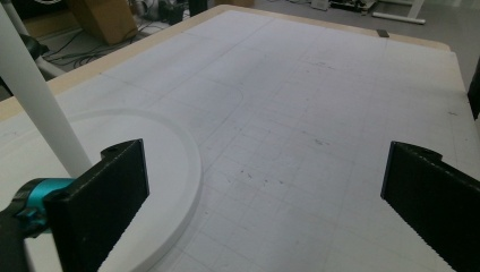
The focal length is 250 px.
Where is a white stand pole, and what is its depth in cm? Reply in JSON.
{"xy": [20, 74], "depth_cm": 14.7}
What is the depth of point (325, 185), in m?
0.233
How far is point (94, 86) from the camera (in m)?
0.353
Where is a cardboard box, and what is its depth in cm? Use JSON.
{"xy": [104, 16], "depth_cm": 168.4}
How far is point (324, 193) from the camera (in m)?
0.227
